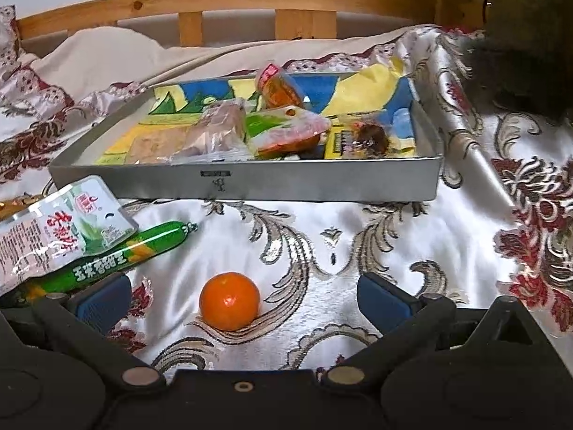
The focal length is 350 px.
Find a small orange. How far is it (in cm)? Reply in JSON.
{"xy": [230, 301], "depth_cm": 18.0}
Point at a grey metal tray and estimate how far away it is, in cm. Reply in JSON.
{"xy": [287, 183], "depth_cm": 25.4}
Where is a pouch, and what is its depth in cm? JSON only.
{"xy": [53, 233], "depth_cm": 23.9}
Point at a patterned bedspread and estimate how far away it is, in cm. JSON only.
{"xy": [381, 243], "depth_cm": 22.5}
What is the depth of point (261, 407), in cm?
4.9
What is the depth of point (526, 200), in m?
0.208
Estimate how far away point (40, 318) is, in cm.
7.4
